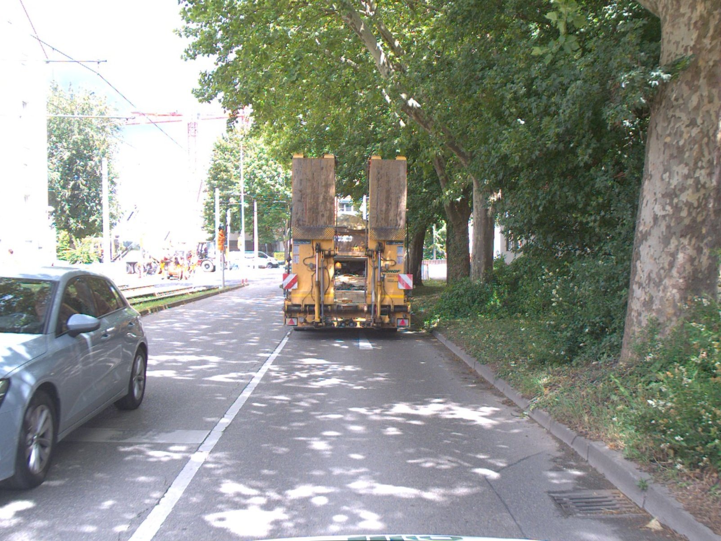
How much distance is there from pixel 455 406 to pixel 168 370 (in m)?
4.29

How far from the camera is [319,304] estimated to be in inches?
545

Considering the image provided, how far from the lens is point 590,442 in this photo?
5.71 m

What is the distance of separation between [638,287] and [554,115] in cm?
262

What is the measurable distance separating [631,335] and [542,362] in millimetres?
2001

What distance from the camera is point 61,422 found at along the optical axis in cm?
526

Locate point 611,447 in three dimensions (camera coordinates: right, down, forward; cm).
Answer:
(186, 125, 538)

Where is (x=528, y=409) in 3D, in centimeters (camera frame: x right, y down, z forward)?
(173, 136, 747)

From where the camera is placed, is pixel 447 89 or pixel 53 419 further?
pixel 447 89

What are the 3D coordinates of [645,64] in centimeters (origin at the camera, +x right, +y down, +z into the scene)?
(259, -179, 658)

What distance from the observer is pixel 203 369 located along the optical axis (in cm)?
1014

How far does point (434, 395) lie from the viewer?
8.48 metres

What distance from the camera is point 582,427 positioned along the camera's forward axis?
6016 mm

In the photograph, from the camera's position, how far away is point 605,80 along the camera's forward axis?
22.9ft

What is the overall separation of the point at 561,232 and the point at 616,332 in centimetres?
222

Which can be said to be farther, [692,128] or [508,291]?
[508,291]

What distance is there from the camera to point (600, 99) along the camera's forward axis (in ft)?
24.3

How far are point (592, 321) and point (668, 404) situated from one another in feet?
12.4

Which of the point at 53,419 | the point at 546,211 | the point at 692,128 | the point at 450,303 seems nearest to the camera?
the point at 53,419

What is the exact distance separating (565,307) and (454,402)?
1.81m

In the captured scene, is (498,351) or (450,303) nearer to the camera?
(498,351)

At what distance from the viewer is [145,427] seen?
21.8 feet

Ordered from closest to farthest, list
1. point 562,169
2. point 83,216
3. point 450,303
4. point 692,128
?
point 692,128 → point 562,169 → point 450,303 → point 83,216
